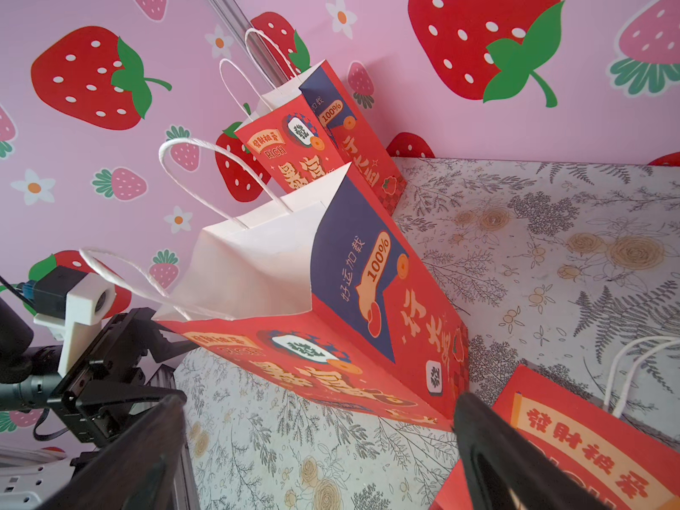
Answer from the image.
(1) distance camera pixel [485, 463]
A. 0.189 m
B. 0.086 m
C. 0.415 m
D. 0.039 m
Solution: B. 0.086 m
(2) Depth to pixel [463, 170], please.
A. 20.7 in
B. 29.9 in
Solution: A. 20.7 in
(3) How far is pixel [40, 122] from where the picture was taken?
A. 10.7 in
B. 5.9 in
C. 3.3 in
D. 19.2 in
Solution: D. 19.2 in
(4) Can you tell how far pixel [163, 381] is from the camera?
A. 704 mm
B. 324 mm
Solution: A. 704 mm
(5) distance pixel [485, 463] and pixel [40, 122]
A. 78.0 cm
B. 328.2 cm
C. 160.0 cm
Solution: A. 78.0 cm
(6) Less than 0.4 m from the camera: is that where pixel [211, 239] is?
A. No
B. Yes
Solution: B. Yes
